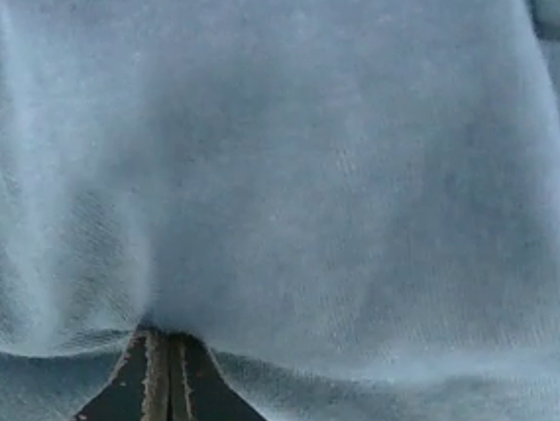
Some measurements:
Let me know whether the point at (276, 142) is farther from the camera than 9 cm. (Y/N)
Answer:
Y
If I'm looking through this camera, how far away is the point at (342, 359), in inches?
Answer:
4.8 in
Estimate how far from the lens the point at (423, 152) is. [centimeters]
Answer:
11.5 cm
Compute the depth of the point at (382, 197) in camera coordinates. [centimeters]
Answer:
11.7 cm
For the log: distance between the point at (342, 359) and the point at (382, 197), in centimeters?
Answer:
2.7 cm
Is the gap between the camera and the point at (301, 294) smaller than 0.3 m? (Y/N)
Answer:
Y
